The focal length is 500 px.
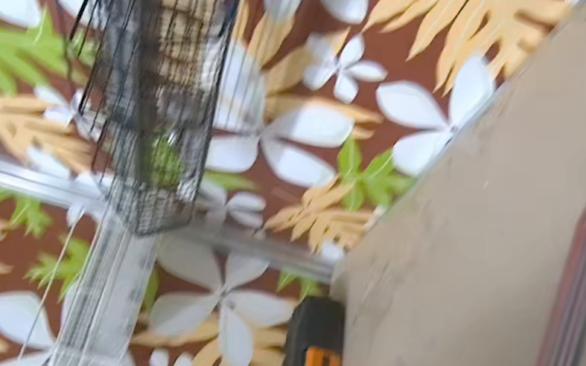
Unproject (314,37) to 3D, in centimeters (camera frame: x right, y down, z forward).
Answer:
(3.0, -14.6, 59.9)

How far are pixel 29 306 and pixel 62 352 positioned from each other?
0.497 feet

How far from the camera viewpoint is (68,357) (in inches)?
30.59

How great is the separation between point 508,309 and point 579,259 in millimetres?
86

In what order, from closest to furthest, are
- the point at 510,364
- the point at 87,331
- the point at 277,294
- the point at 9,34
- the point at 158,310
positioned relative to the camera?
the point at 510,364 → the point at 9,34 → the point at 87,331 → the point at 158,310 → the point at 277,294

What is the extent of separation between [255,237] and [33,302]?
1.240ft

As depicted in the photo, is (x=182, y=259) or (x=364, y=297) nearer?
(x=364, y=297)

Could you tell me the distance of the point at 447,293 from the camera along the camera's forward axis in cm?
50.7

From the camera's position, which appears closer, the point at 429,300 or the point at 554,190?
the point at 554,190

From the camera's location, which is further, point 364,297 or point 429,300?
point 364,297

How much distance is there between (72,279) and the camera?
36.64 inches

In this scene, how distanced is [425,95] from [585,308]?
1.205ft

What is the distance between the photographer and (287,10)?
58.2 cm

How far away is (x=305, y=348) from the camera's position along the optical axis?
30.61 inches

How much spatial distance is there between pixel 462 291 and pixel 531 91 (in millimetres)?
194

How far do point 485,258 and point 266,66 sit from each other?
34.6 centimetres

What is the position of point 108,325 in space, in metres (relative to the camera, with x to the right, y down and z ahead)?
(-0.261, 0.199, 0.770)

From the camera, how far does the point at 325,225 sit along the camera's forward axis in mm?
936

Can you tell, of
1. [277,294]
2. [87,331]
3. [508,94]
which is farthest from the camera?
[277,294]

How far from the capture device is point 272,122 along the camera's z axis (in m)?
0.733

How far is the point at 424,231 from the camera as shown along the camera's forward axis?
0.615 meters

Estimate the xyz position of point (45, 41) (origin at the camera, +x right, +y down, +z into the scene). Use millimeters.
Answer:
(-283, -147, 702)

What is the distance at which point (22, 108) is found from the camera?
830mm
